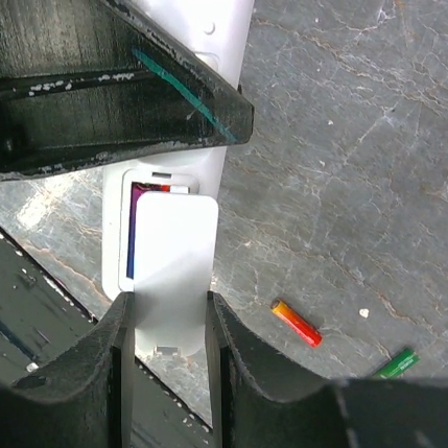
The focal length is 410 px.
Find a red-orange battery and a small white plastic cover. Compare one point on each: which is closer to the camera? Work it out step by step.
Red-orange battery: at (281, 310), depth: about 29.0 cm
Small white plastic cover: at (177, 224), depth: about 13.7 cm
Compare the depths: 13.7 < 29.0
Closer to the camera: small white plastic cover
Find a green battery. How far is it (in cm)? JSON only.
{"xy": [404, 359], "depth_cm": 29.0}
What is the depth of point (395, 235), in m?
0.279
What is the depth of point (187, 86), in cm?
11.8
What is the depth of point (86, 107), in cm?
12.1
